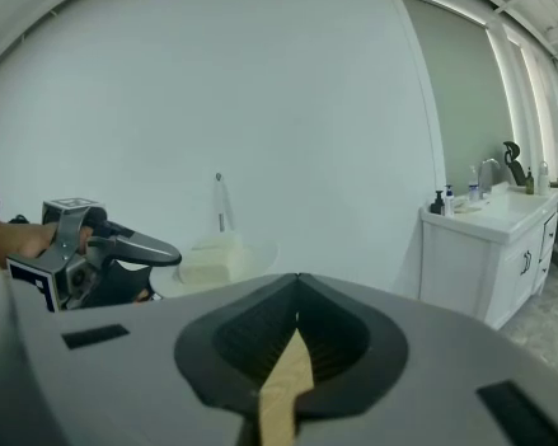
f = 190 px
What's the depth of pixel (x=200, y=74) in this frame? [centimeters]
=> Roughly 69.9cm
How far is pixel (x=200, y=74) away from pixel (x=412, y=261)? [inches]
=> Roughly 57.0in
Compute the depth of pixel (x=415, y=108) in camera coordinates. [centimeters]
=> Roughly 74.7cm
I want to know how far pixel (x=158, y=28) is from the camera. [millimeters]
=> Roughly 621mm
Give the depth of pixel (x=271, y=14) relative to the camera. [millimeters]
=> Roughly 623mm
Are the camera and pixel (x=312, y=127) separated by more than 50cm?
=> Yes
